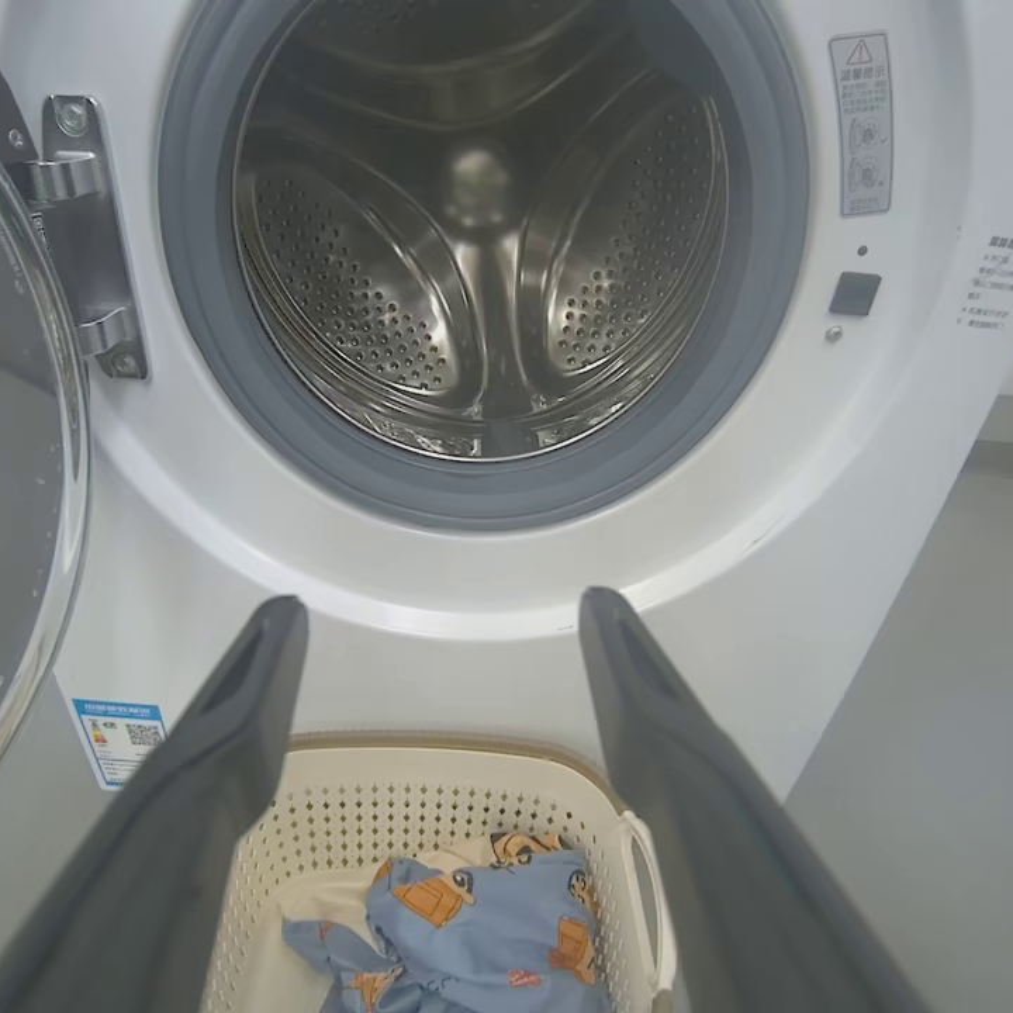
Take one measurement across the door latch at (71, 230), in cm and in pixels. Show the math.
Physical size ≈ 12.1 cm
Edge pixels: (47, 97), (96, 360)
Size in pixels = √((96 - 47)² + (360 - 97)²) = 268 px
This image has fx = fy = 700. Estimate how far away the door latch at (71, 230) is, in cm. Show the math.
Depth = focal length × physical size / size in pixels = 700 × 12.1 / 268 = 31.6 cm
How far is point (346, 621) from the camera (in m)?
0.456
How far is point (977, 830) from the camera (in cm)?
59.3
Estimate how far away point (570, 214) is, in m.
0.375
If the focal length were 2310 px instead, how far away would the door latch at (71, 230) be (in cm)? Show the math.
Depth = focal length × physical size / size in pixels = 2310 × 12.1 / 268 = 104.3 cm
